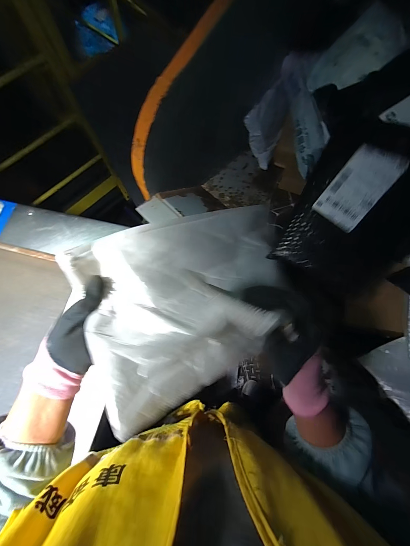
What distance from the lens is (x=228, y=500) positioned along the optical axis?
20.9 centimetres

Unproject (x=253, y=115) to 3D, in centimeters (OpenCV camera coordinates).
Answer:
(12.9, -42.1, 65.2)

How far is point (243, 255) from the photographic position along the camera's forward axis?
0.44 meters

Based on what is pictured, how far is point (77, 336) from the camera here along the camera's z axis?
0.29 meters

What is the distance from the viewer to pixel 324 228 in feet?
1.74

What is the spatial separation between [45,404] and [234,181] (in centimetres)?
71.0

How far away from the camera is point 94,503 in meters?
0.20

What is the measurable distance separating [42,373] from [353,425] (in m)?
0.37

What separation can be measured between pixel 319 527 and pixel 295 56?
874 millimetres

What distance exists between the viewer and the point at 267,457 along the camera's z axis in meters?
0.26

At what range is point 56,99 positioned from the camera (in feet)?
5.17

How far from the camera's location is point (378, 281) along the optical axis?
458 mm

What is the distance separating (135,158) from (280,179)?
0.45 meters

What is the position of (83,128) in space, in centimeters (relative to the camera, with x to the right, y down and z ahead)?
(-62.9, -74.4, 126.0)

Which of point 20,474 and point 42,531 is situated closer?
point 42,531

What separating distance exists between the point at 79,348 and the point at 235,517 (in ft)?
0.74

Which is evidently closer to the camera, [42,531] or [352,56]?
[42,531]

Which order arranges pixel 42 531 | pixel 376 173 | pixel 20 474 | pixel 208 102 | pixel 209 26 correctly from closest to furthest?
pixel 42 531 < pixel 20 474 < pixel 376 173 < pixel 209 26 < pixel 208 102

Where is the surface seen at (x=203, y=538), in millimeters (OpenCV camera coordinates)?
(-1, 199, 183)

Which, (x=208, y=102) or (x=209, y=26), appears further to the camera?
(x=208, y=102)

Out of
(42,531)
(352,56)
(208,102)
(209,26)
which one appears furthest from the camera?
(208,102)

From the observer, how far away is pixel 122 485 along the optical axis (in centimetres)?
21.4

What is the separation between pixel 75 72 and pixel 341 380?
1.50 m
